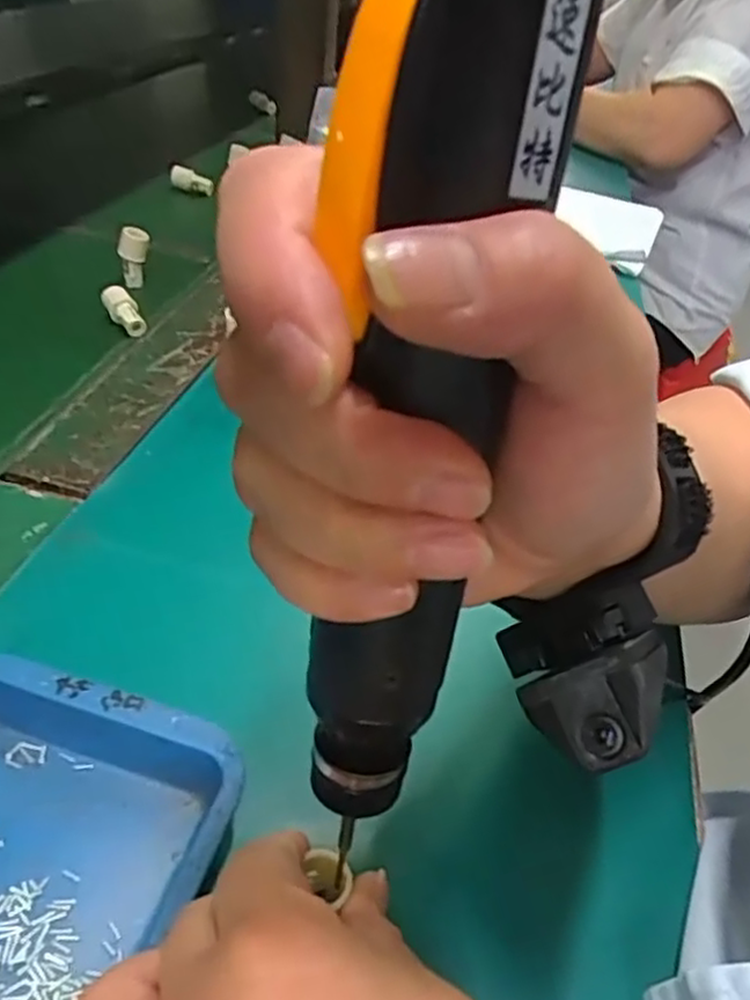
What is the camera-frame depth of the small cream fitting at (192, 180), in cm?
77.6
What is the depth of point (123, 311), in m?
0.524
